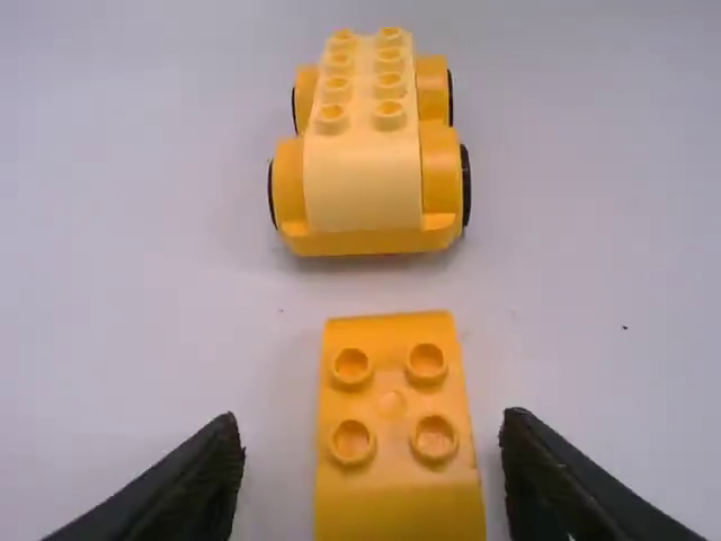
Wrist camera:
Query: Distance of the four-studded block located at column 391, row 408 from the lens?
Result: Looks like 3.5 in.
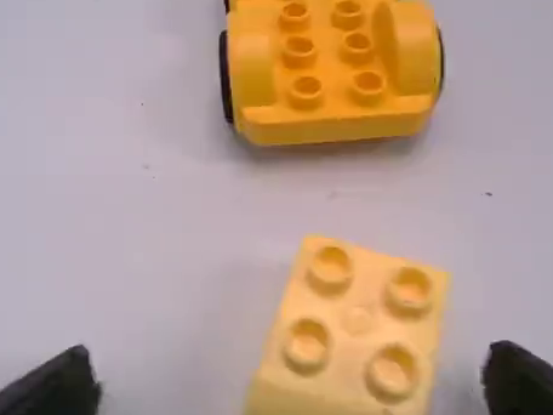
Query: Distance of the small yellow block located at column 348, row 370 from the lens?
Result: Looks like 3.1 in.
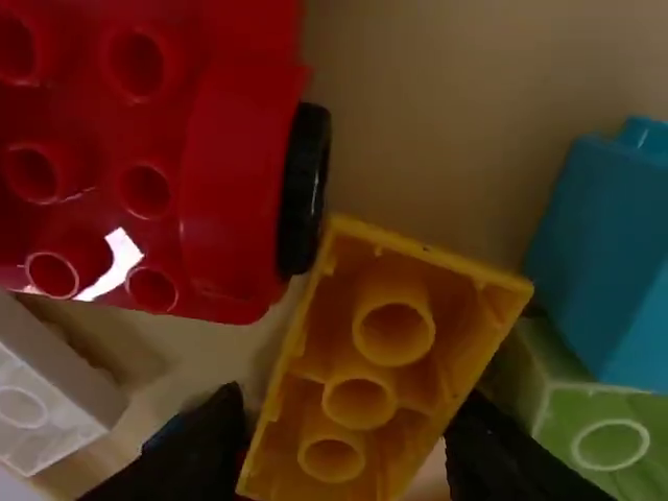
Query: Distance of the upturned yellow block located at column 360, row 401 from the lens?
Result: Looks like 3.2 in.
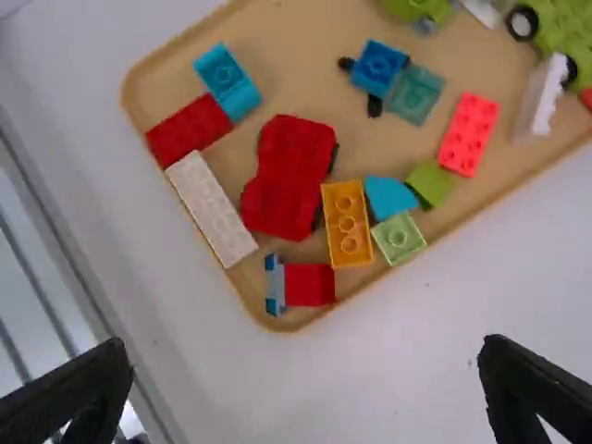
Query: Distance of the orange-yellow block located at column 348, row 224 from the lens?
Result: Looks like 11.0 in.
